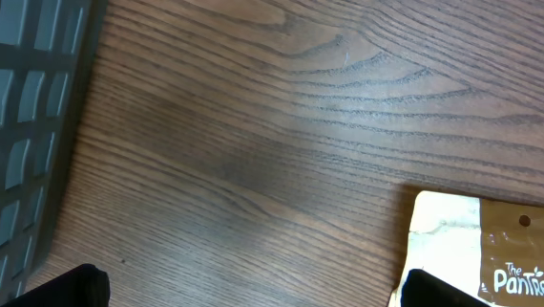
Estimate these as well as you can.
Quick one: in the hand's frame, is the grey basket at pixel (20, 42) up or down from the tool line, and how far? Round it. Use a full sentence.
For the arm to point straight at the grey basket at pixel (20, 42), its up/down shift in the gripper's own frame is 6 cm up.
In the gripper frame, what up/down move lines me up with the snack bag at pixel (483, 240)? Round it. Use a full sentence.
The up/down offset of the snack bag at pixel (483, 240) from the tool axis, in the end effector's frame, is 5 cm down.
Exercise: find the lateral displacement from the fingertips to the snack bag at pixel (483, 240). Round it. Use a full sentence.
The horizontal offset in the image from the tool tip to the snack bag is 15 cm to the right.
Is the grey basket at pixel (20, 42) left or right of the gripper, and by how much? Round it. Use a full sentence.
The sideways correction needed to align the end effector with the grey basket is 10 cm to the left.
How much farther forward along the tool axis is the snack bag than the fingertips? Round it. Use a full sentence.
For the fingertips to be even with the snack bag, the arm must advance 9 cm.
